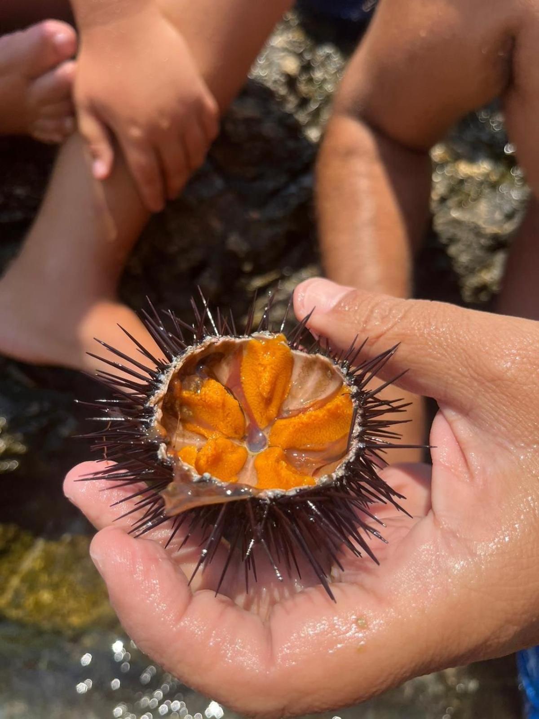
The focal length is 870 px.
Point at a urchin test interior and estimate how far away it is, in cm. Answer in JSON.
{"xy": [256, 413], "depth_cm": 22.5}
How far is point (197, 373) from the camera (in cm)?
21.3
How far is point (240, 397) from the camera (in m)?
0.225
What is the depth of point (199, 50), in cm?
24.3
